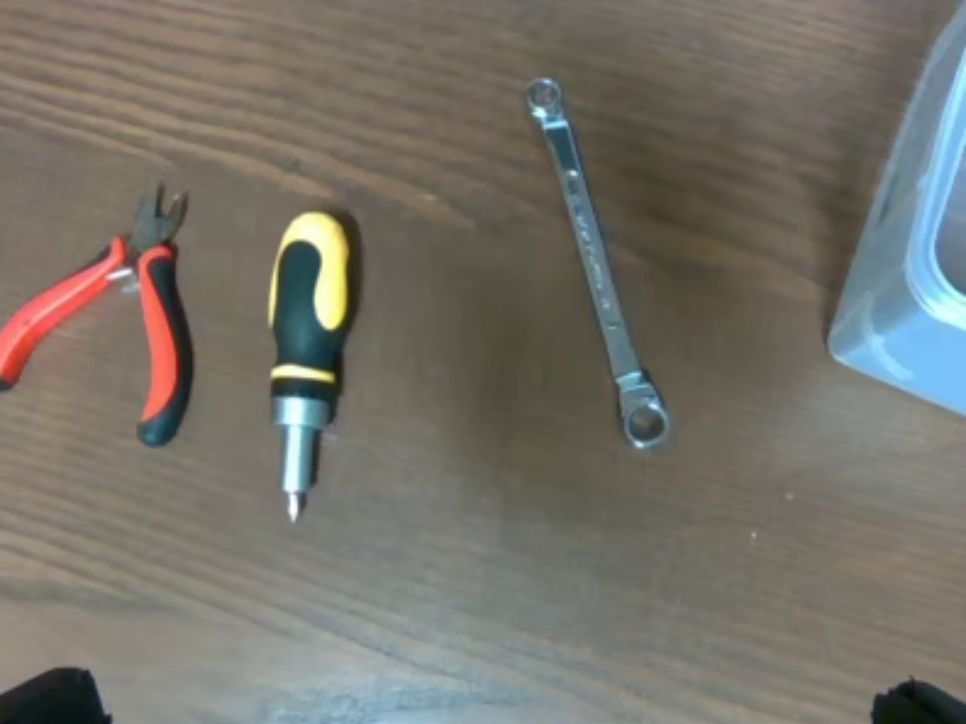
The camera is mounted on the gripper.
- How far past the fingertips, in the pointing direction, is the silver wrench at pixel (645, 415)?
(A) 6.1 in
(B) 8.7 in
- (B) 8.7 in
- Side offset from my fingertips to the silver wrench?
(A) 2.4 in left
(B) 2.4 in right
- (B) 2.4 in right
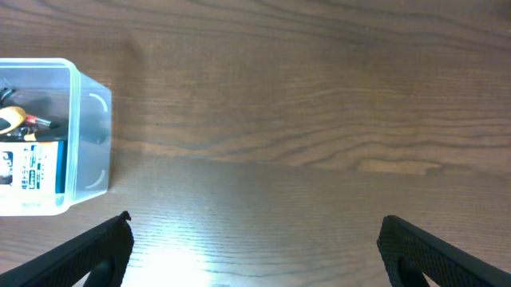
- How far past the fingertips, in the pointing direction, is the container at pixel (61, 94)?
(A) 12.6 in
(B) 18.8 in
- (A) 12.6 in
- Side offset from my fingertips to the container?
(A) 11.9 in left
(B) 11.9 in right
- (A) 11.9 in left
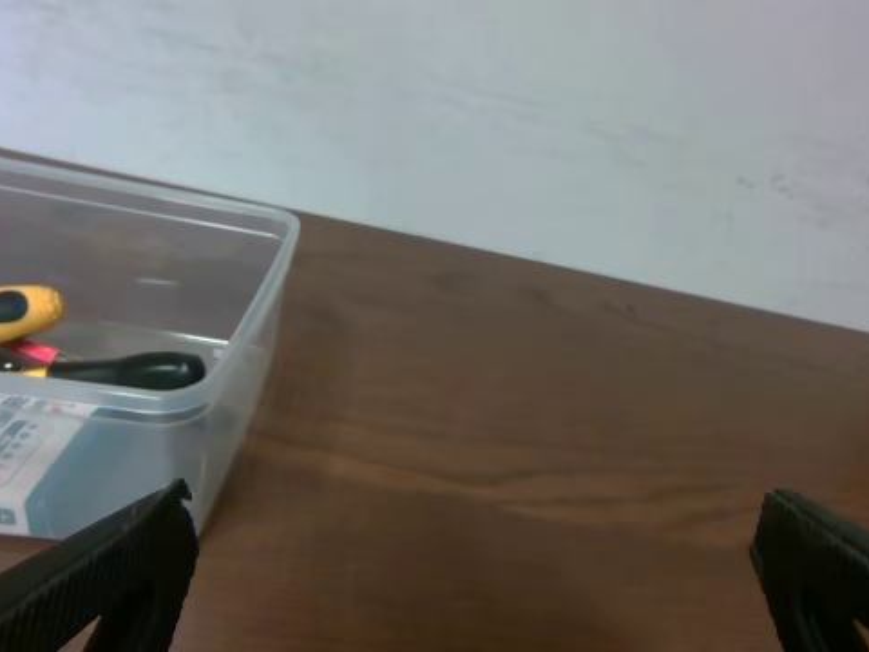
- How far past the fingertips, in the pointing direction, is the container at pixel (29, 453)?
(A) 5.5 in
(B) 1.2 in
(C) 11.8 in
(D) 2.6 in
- (A) 5.5 in
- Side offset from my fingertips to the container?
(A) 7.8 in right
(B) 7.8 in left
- (B) 7.8 in left
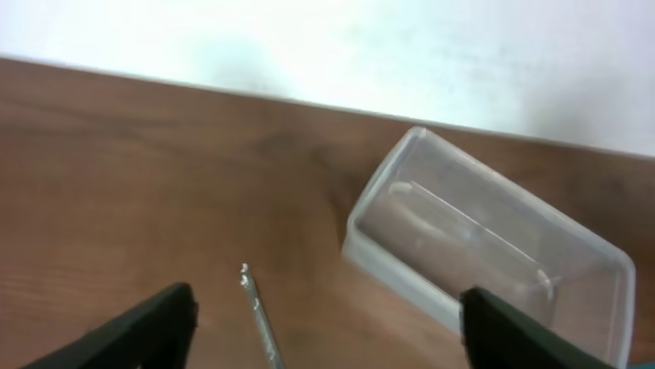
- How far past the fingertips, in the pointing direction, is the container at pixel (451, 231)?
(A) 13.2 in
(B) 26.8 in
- (A) 13.2 in
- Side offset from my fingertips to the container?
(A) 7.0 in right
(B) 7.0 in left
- (A) 7.0 in right
